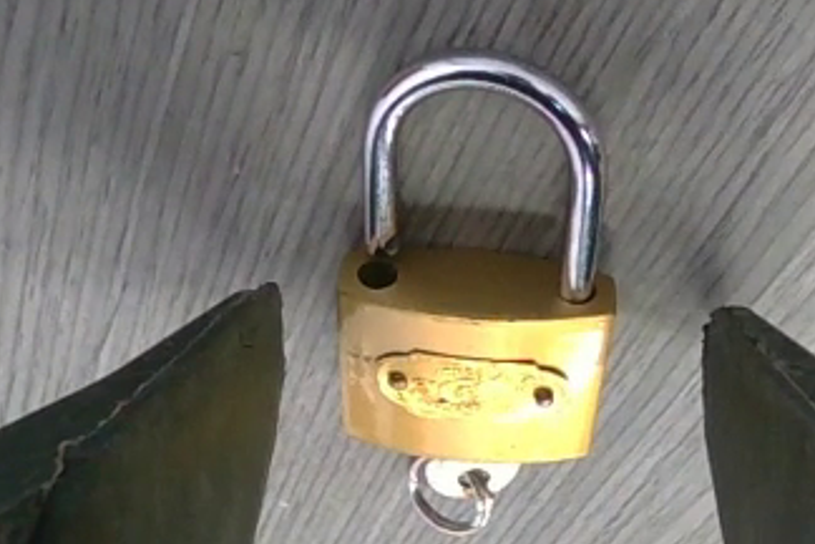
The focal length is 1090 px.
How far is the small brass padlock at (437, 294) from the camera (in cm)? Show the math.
Actual size: about 3.7 cm
Opposite edges: (340, 294), (615, 294)
Size in the image = 615 - 340 = 275 px
Distance = focal length * actual size / size in the image = 1090 * 3.7 / 275 = 14.7 cm
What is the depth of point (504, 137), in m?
0.137
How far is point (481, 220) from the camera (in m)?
0.146
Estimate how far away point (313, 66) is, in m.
0.132
